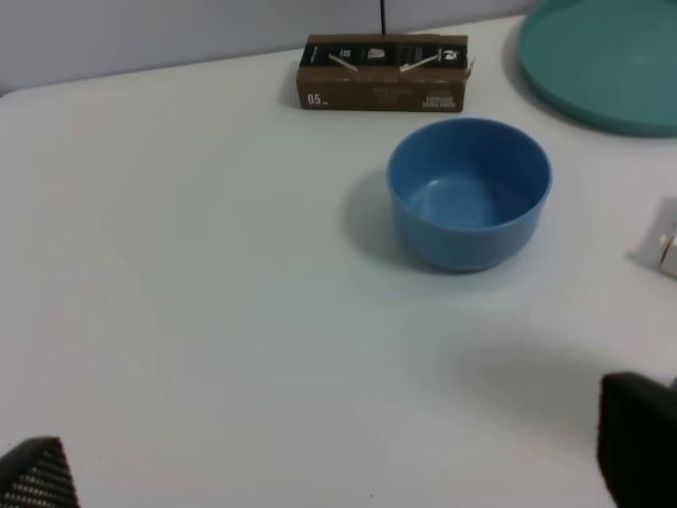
Along the camera's viewing axis, the point at (595, 355) is 0.42 m out.
The camera sees the point at (577, 388) at a depth of 0.40 m.
The direct distance between the point at (437, 327) and the point at (643, 135) works out to 0.26 m.
The distance between the lens and the point at (437, 327) is 0.44 m.
Between the point at (390, 420) and the point at (643, 135), the nearer to the camera turns out to be the point at (390, 420).
